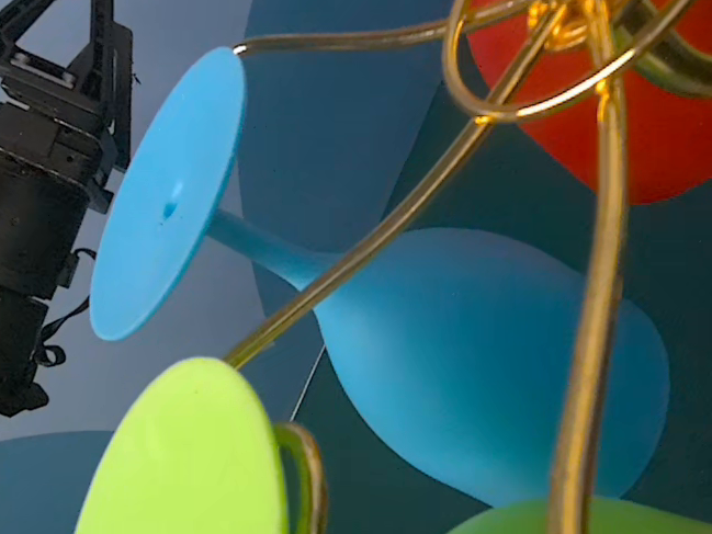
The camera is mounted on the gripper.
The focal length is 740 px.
Looking through the camera, the surface at 366,139 is about 80.1 centimetres away.
The distance from the camera to the surface at 225,410 is 11.6 centimetres.
The actual distance between the surface at 353,283 and the surface at 53,154 is close to 19.4 centimetres.
From the lens, the surface at 53,154 is about 34.0 centimetres away.
